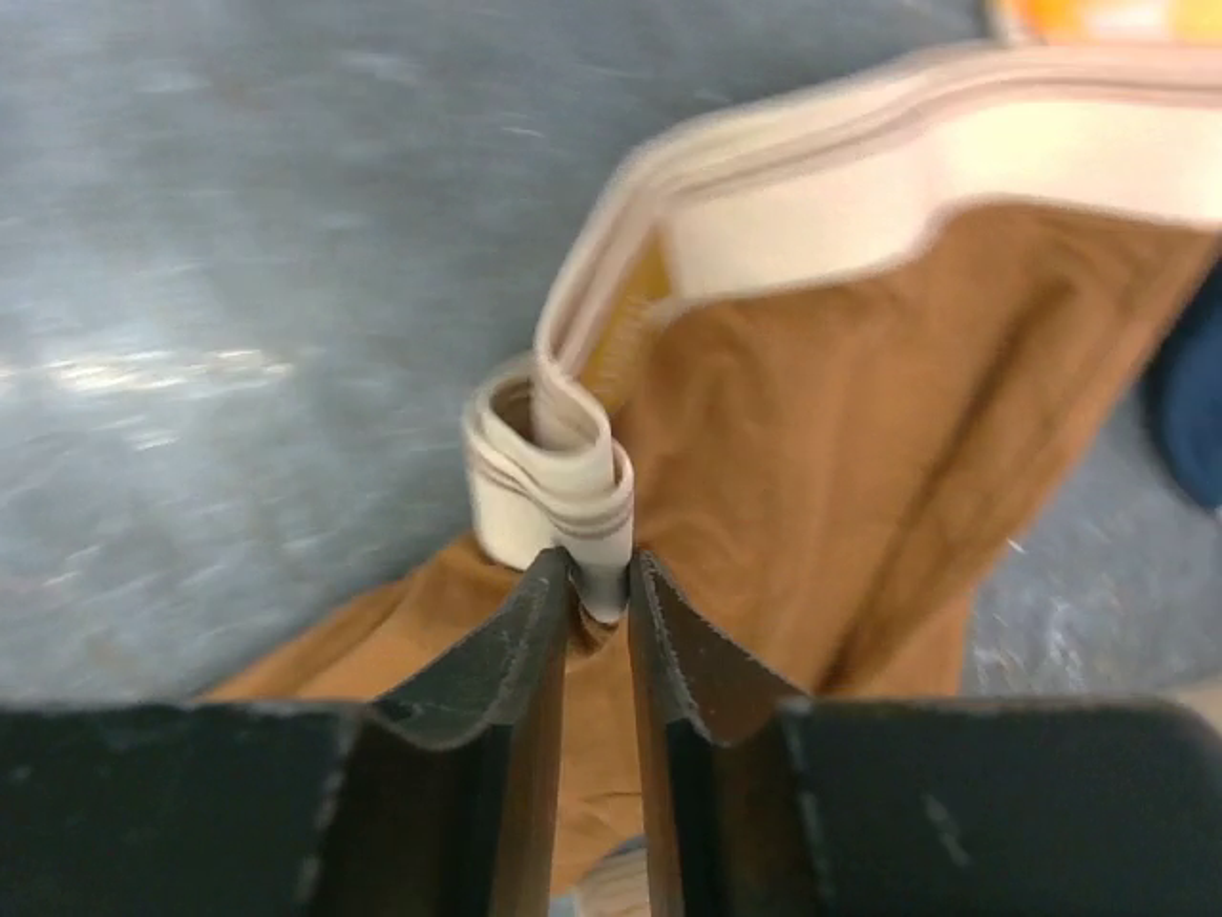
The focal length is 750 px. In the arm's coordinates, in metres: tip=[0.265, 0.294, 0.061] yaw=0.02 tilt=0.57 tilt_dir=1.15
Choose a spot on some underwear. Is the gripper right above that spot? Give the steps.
Underwear: pixel (854, 310)
Going straight down, the gripper lands at: (593, 557)
Offset right in the picture ≈ 0.077 m
Offset up in the picture ≈ 0.041 m
Picture right, in the arm's axes = (cos(yaw), sin(yaw)) = (cos(0.02), sin(0.02)) = (1.000, 0.020)
Picture up, in the arm's axes = (-sin(yaw), cos(yaw)) = (-0.020, 1.000)
Move = offset right × picture right + offset up × picture up = 0.077 × (1.000, 0.020) + 0.041 × (-0.020, 1.000) = (0.076, 0.043) m
New position = tip + move = (0.265, 0.294) + (0.076, 0.043) = (0.341, 0.337) m
Length of the move = √(0.076² + 0.043²) = 0.087 m
Lined up (within 0.02 m)? 0.087 ≥ 0.02, so no
